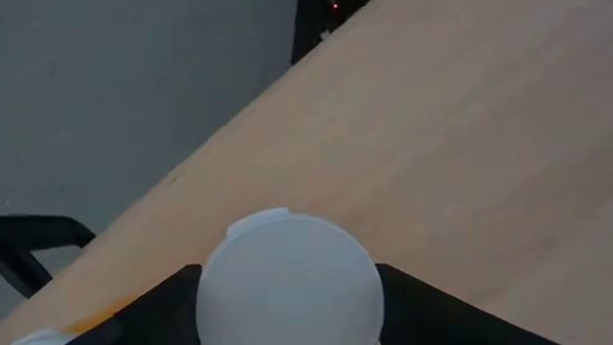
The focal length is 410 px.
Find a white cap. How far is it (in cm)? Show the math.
Position in the image: (288, 303)
Endpoints: (198, 284), (380, 329)
Size in pixels = sqrt((380 - 198)^2 + (329 - 284)^2) = 187 px
Physical size: about 4.5 cm
Depth = focal length * physical size / size in pixels = 410 * 4.5 / 187 = 9.9 cm
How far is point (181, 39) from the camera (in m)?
1.146
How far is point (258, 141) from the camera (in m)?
0.160
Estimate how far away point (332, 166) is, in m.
0.158
